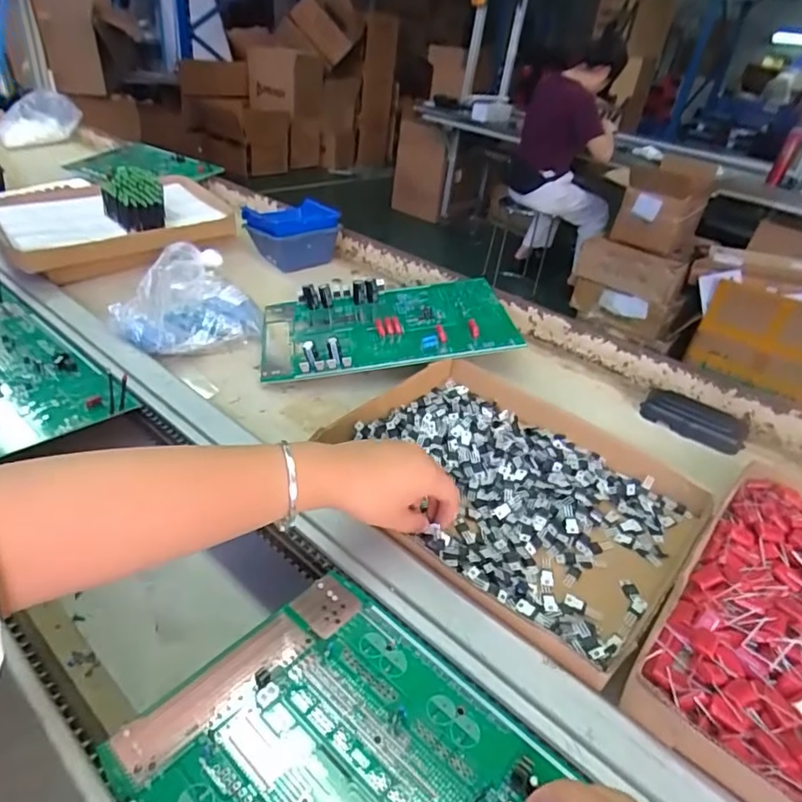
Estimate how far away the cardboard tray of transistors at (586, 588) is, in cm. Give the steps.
Edges: (323, 426), (633, 651)
True span ~ 35.2 cm
Apparent span = sqrt((633 - 323)**2 + (651 - 426)**2) = 383 px
Focal length ~ 550 px
Depth = focal length * true span / apparent span = 550 * 35.2 / 383 = 50.5 cm
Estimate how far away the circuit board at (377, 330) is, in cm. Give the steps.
Edges: (261, 340), (505, 308)
True span ~ 31.2 cm
Apparent span = sqrt((505 - 261)**2 + (340 - 308)**2) = 246 px
Depth = focal length * true span / apparent span = 550 * 31.2 / 246 = 69.8 cm
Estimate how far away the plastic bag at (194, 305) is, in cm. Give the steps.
Edges: (108, 312), (261, 312)
True span ~ 18.9 cm
Apparent span = 261 - 108 = 153 px
Depth = focal length * true span / apparent span = 550 * 18.9 / 153 = 67.9 cm
